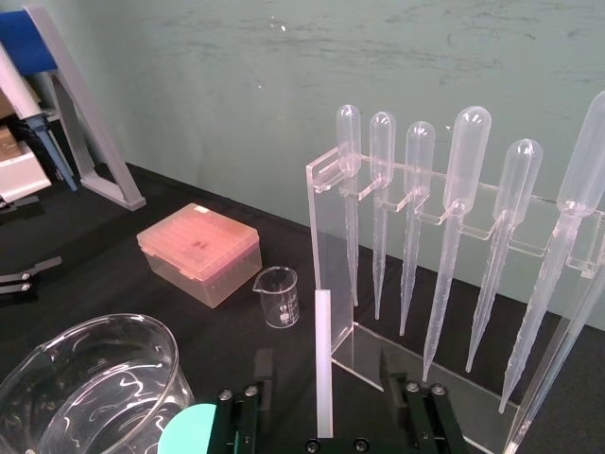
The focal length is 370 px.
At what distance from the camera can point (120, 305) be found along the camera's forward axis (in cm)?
40.8

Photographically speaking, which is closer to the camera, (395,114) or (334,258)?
(334,258)

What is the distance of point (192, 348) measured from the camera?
35.2 centimetres

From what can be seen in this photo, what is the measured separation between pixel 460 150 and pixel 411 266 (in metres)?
0.086

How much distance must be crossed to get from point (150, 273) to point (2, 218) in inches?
6.17

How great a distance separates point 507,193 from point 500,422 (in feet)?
0.639

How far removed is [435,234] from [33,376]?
60.4 cm

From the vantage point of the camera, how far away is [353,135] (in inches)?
8.21

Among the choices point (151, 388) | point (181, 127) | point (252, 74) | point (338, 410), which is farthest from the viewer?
point (181, 127)

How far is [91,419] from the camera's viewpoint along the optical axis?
0.749 ft

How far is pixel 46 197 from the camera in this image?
62.9 centimetres

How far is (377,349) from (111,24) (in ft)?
3.499

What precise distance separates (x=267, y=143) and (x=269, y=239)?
42.3 cm

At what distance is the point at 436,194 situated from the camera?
19.4 cm

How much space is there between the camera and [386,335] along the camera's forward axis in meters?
0.345

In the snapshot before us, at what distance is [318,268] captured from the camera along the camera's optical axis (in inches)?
10.35

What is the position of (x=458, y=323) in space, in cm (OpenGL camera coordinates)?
(14.3, -8.5, -34.8)

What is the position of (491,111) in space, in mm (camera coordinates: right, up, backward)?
(265, 175, -529)

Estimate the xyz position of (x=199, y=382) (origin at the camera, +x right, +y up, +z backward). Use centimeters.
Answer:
(-9.2, -13.0, -32.1)

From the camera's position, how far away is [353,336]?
34.0 cm

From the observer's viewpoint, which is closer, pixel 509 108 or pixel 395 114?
pixel 509 108

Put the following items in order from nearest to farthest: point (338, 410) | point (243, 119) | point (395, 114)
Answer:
point (338, 410), point (395, 114), point (243, 119)

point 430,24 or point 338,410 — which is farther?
point 430,24
